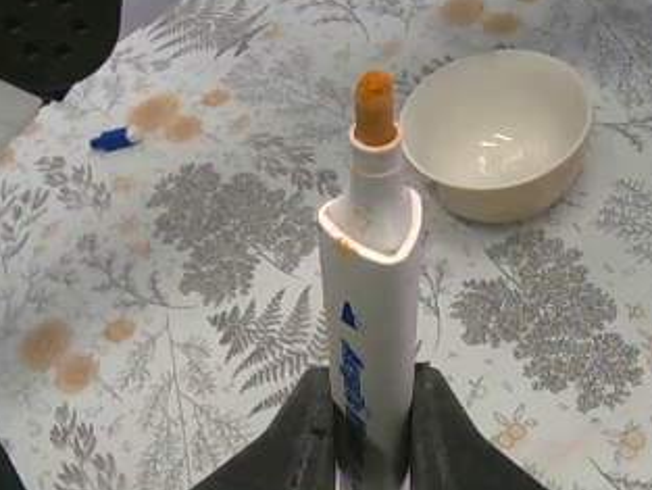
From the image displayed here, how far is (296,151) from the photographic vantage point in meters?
0.614

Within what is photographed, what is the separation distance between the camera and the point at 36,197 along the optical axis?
0.668 metres

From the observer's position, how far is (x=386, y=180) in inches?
3.51

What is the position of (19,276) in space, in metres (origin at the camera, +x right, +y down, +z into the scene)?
(-0.224, 0.024, 0.617)

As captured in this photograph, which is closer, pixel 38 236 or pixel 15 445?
pixel 15 445

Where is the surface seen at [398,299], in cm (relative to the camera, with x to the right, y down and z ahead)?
(0.9, 0.7, 10.0)

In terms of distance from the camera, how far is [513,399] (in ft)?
1.448

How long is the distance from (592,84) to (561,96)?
8.2cm

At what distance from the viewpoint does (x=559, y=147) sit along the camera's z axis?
507 mm

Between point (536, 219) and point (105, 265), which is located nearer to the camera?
point (536, 219)

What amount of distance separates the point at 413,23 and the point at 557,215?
0.237 metres

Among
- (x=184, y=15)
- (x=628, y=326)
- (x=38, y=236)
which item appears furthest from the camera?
(x=184, y=15)

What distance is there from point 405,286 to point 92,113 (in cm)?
66.3

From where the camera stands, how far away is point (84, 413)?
522 millimetres

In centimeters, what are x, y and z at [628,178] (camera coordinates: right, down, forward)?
(19.2, -4.2, 51.1)

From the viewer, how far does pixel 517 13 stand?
25.13 inches

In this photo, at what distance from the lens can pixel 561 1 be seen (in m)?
0.632

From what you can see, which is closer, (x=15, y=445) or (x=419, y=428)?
(x=419, y=428)

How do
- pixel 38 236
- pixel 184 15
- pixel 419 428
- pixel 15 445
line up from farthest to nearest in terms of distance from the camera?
pixel 184 15, pixel 38 236, pixel 15 445, pixel 419 428

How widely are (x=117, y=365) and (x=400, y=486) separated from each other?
432mm

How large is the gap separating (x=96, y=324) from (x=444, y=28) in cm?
34.8

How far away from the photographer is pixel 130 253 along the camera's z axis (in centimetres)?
59.9

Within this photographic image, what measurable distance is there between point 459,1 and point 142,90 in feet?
0.907
